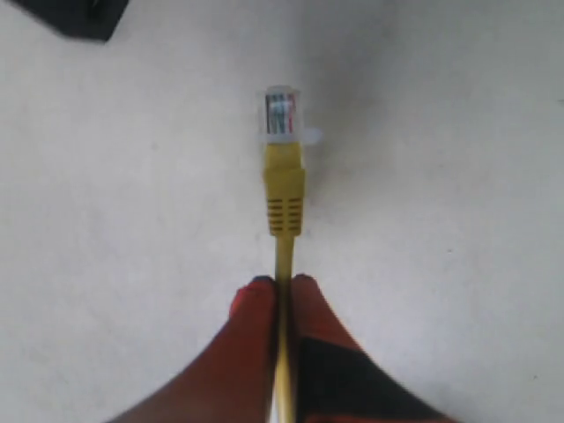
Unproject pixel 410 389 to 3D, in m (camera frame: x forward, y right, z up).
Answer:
(0.159, 0.047, -0.071)

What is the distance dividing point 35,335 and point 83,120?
0.311ft

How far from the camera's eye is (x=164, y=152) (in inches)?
5.90

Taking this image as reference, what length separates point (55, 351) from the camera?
181 millimetres

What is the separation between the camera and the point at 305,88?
0.136m

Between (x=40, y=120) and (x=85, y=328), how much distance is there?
83 mm

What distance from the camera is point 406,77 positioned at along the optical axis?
130mm

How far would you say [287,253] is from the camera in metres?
0.114

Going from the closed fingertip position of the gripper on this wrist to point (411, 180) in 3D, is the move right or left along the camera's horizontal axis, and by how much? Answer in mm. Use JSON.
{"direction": "right", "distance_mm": 40}

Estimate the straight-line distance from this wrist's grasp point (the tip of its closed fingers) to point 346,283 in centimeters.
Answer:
3.9

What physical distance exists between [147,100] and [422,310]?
0.117m

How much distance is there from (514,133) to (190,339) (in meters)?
0.134

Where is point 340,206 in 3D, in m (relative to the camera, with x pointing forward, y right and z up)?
(0.144, 0.020, -0.005)

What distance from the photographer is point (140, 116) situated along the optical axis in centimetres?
14.8

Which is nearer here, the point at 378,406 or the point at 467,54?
the point at 378,406

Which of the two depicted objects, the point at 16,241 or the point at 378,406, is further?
the point at 16,241

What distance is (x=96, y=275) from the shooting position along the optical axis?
0.168m

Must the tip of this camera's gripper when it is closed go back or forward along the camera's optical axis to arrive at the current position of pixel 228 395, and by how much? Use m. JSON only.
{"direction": "back", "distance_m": 0.055}

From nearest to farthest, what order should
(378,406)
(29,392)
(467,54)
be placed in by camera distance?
(378,406), (467,54), (29,392)

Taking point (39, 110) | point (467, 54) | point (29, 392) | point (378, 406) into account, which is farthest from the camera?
point (29, 392)

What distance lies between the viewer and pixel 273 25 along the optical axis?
0.133 metres

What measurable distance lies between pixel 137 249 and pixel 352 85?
9.7 cm

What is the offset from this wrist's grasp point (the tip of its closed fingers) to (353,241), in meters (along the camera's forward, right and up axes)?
(0.027, 0.023, 0.015)

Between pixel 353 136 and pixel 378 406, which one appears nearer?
pixel 378 406

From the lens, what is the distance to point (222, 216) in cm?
15.3

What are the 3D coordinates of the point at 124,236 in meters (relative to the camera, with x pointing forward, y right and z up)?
(0.161, -0.058, -0.017)

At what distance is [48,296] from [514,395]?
0.178m
